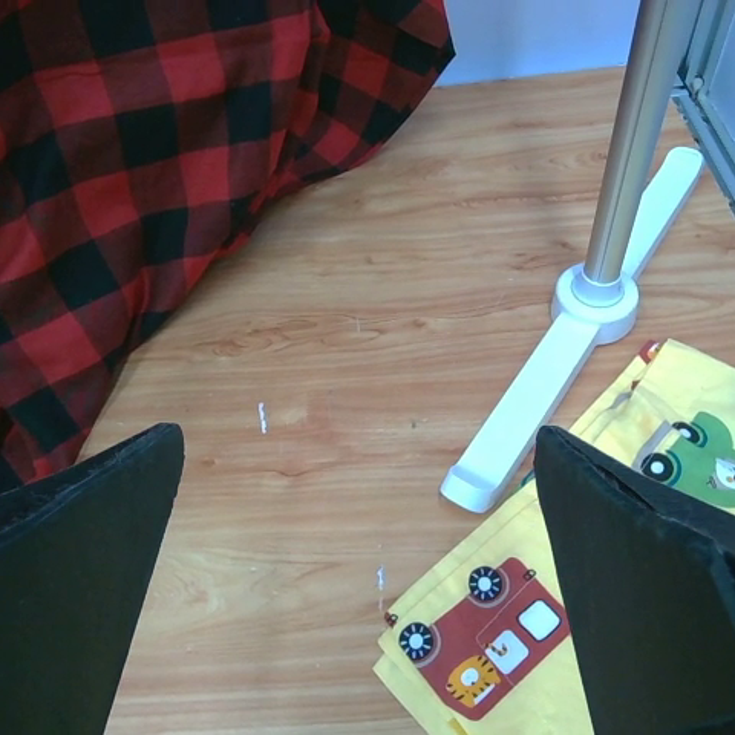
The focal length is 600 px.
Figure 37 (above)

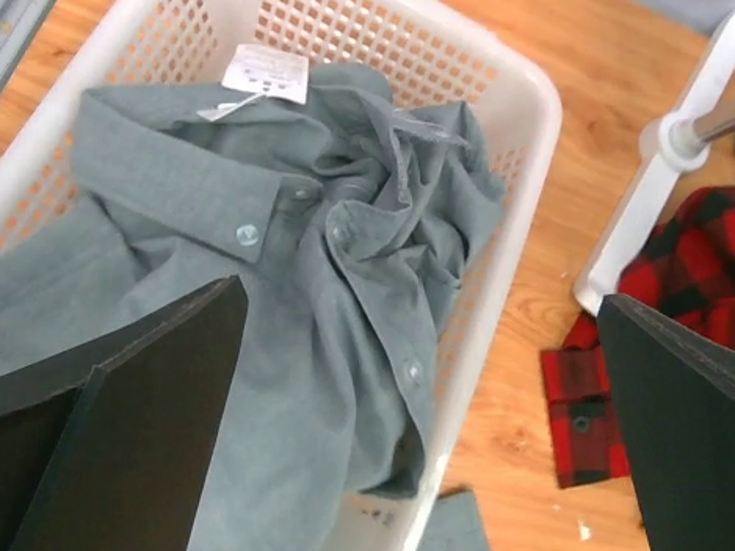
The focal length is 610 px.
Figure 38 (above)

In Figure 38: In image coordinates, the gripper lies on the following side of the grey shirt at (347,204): right.
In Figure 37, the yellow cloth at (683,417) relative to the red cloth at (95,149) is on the right.
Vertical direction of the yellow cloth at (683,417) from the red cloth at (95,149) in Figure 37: down
